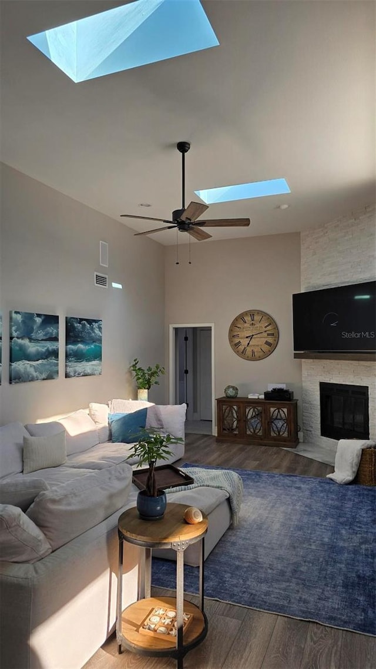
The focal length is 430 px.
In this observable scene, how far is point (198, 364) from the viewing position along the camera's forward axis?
30.9 ft

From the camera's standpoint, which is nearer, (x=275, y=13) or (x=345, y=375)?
(x=275, y=13)

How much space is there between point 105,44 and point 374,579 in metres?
3.90

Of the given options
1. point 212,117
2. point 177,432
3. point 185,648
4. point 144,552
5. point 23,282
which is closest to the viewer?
point 185,648

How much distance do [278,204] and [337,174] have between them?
3.51ft

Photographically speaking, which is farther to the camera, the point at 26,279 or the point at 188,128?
the point at 26,279

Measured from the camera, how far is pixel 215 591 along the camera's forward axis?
2697 mm

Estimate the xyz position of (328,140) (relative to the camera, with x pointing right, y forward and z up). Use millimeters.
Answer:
(1232, 3762, 1707)

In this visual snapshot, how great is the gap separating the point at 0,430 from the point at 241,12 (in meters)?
3.54

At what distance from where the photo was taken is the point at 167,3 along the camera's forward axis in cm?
245

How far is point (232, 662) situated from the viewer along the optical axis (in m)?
2.09

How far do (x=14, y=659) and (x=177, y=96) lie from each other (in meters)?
3.35

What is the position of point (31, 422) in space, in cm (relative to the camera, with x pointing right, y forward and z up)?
(-163, 445, -91)

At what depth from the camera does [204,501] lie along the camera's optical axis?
318 centimetres

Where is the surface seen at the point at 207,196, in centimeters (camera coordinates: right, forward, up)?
(25, 544, 175)

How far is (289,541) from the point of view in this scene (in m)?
3.35

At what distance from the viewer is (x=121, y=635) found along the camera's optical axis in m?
2.11

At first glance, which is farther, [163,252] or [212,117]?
[163,252]

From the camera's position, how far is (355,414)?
5.87m

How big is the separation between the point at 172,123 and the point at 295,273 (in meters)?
4.06

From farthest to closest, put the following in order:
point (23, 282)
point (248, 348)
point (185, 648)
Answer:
point (248, 348), point (23, 282), point (185, 648)

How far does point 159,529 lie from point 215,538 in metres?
1.35

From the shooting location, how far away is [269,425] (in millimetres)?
6570
